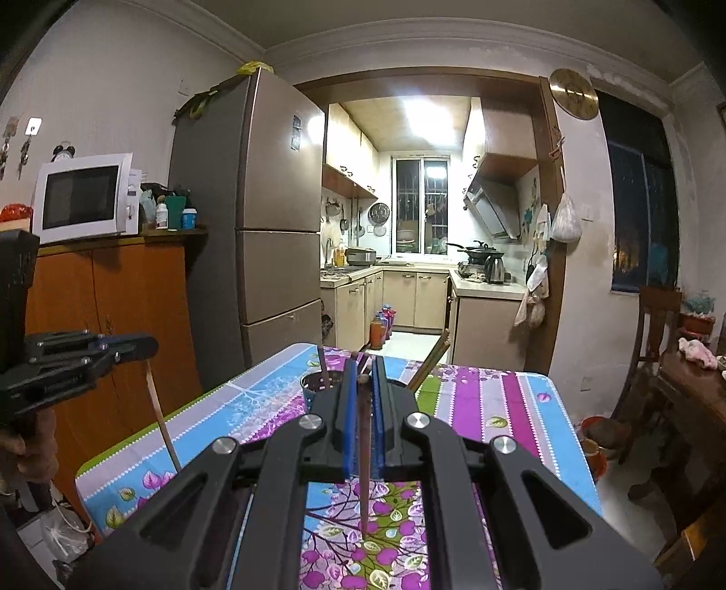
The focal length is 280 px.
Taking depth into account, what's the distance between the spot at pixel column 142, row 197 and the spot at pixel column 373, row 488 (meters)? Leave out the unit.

1.14

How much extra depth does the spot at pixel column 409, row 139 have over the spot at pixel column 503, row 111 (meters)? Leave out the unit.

1.54

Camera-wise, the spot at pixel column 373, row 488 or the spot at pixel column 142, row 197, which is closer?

spot at pixel column 373, row 488

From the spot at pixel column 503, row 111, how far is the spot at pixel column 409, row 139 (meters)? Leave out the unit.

1.73

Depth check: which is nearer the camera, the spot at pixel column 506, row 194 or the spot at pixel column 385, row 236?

spot at pixel column 506, row 194

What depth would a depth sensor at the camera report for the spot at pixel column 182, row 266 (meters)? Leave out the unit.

0.91

